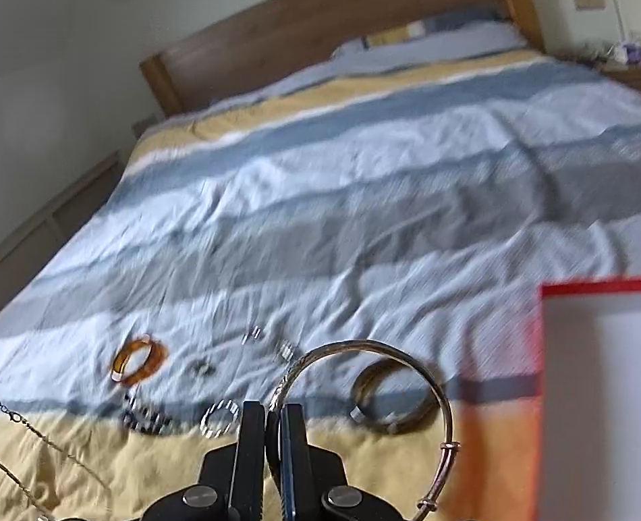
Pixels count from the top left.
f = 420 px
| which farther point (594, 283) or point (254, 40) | point (254, 40) |
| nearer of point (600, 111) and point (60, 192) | point (600, 111) |
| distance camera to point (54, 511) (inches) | 11.7 |
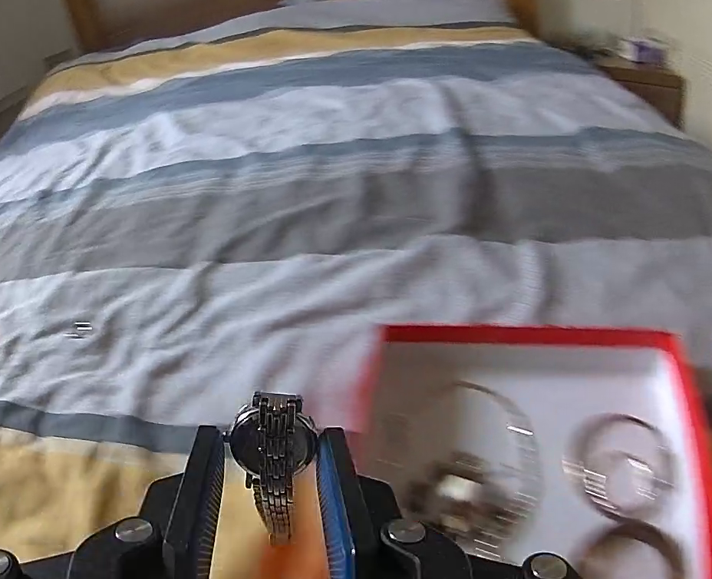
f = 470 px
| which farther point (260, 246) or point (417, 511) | point (260, 246) |
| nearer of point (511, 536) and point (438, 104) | point (511, 536) |
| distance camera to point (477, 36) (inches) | 45.4 |
